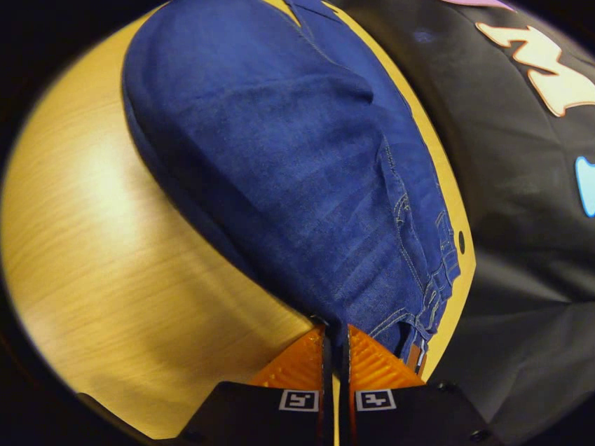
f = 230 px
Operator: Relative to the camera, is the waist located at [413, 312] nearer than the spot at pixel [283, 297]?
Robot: nope
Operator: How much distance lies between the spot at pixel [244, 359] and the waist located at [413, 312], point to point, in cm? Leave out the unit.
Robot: 16.3
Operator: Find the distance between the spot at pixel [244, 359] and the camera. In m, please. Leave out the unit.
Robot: 0.095
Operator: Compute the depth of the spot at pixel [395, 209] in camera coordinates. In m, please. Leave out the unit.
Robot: 0.193
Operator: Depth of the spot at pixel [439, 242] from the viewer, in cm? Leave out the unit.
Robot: 25.8
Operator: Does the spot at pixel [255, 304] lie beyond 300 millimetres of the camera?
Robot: nope
